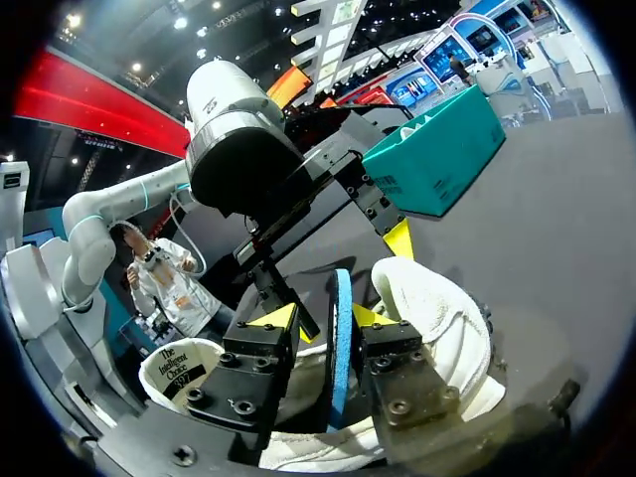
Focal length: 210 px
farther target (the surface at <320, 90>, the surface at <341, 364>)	The surface at <320, 90>
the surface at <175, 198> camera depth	0.54 m
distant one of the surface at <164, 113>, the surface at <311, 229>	The surface at <164, 113>
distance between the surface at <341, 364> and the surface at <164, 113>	6.86 m
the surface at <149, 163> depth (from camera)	4.35 m
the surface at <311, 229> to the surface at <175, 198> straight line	2.11 m
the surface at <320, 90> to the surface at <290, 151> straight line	7.52 m
